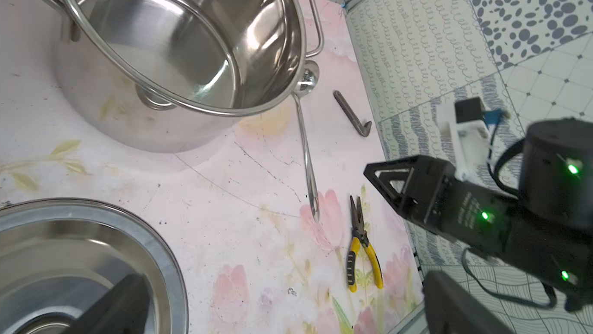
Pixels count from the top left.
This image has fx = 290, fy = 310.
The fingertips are 30.7cm off the tabletop.
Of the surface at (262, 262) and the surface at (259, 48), the surface at (262, 262) is lower.
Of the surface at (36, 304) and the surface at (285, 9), the surface at (36, 304) is lower.
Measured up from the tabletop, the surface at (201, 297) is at 0.0cm.
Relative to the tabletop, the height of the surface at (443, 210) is 25.0cm.
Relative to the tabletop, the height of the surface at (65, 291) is 1.5cm.
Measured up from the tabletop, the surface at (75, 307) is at 1.5cm.
